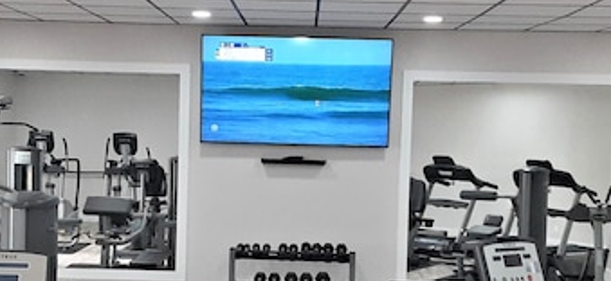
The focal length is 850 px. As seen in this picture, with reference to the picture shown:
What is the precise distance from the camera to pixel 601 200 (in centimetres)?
737

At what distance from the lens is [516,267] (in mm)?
3686

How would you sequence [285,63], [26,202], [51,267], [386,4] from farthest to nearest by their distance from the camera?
[285,63]
[386,4]
[26,202]
[51,267]

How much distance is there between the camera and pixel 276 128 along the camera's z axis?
6.31 m

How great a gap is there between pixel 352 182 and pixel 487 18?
61.4 inches

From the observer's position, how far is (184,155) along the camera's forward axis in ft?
20.8

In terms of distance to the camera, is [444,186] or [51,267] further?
[444,186]

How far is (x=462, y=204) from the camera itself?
763 centimetres

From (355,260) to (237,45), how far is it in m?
1.80

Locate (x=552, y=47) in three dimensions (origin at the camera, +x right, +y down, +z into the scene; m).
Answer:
(1.79, -0.67, 6.31)

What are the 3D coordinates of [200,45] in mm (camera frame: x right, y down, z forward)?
(-774, -698, 6327)

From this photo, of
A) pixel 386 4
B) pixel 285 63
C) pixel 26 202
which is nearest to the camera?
pixel 26 202

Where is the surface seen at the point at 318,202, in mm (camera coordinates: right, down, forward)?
(93, 464, 6353)

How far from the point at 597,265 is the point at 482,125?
5.21ft

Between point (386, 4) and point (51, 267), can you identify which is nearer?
point (51, 267)

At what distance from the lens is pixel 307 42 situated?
20.6 ft

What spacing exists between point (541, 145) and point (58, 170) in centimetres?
457

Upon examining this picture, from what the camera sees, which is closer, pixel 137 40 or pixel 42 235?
pixel 42 235

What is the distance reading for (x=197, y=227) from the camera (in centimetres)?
635

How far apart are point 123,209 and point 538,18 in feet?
12.4

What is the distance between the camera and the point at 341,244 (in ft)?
20.6

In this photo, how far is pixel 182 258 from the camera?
6.35 metres

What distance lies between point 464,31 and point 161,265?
2.88 metres
